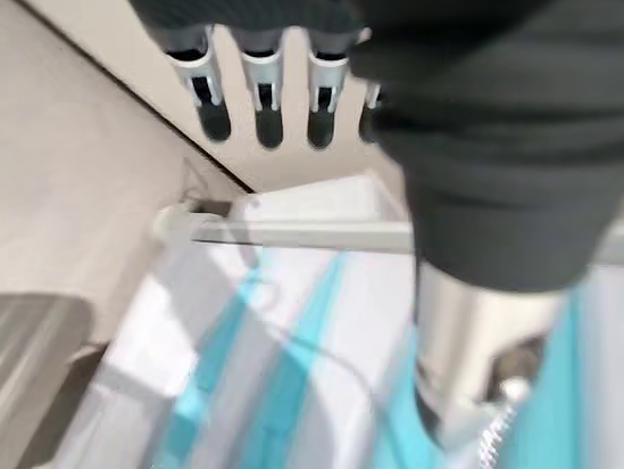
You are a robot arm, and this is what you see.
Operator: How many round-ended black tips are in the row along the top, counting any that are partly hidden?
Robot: Four.
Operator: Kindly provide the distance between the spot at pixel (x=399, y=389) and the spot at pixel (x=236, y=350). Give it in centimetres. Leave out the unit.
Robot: 19.0
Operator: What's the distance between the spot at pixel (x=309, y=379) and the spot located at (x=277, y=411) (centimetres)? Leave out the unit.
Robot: 3.9
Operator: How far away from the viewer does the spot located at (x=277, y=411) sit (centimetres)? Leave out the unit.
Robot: 29.1
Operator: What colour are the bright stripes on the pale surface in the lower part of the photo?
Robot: The stripes are turquoise blue.
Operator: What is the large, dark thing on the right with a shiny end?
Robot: It looks like a thick, rounded mechanical part with a metal end, but its exact identity isn't clear.
